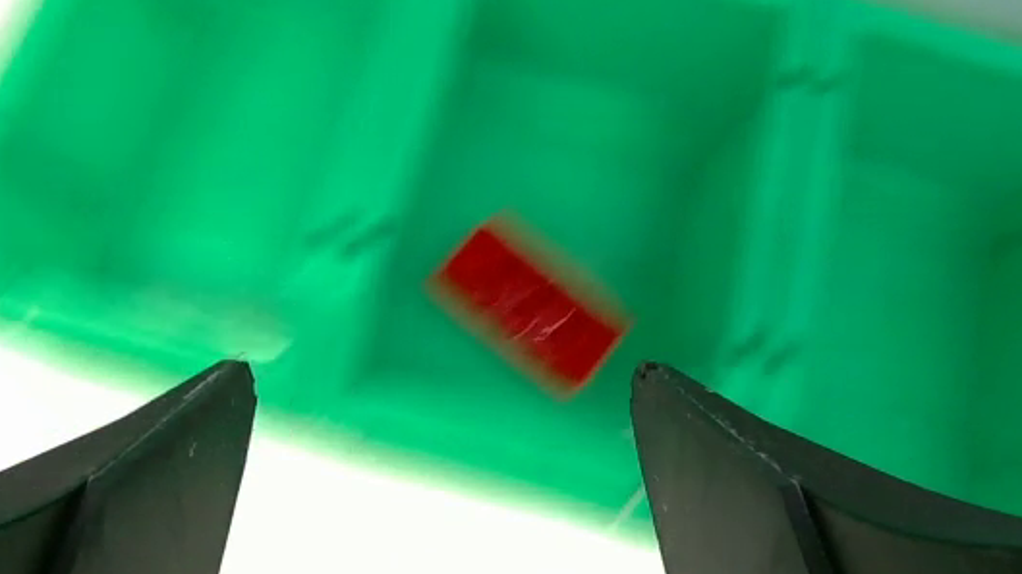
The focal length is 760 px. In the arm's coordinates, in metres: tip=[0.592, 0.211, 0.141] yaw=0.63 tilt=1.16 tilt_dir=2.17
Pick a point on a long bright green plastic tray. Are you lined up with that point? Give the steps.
Long bright green plastic tray: at (286, 72)
Where the gripper would land if lowered straight down: (426, 425)
Offset right in the picture ≈ -0.057 m
Offset up in the picture ≈ 0.146 m
Picture right, in the arm's axes = (cos(yaw), sin(yaw)) = (cos(0.63), sin(0.63)) = (0.808, 0.589)
Picture up, in the arm's axes = (-sin(yaw), cos(yaw)) = (-0.589, 0.808)
Move = offset right · picture right + offset up · picture up = -0.057 · (0.808, 0.589) + 0.146 · (-0.589, 0.808) = (-0.132, 0.084) m
New position = tip + move = (0.592, 0.211) + (-0.132, 0.084) = (0.460, 0.295) m
Length of the move = √((-0.132)² + 0.084²) = 0.156 m
Lined up (within 0.02 m)? 0.156 ≥ 0.02, so no
